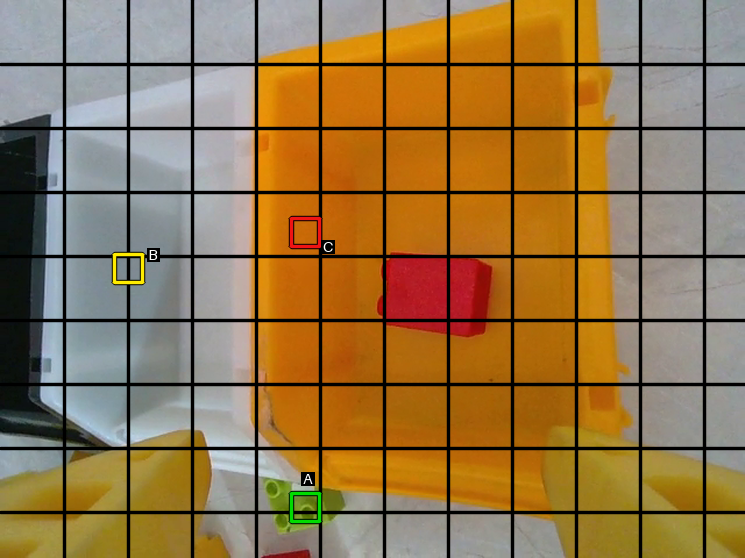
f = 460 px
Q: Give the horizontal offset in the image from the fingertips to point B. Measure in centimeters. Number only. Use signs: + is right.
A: -13.4
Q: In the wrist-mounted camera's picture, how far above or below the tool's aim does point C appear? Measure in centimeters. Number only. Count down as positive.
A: -0.6
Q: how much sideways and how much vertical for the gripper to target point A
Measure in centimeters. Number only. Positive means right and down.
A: -3.2, 12.6
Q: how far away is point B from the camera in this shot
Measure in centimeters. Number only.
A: 25.1
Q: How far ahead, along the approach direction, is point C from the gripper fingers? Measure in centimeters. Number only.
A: 11.2
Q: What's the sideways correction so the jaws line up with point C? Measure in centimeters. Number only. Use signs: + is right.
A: -2.8
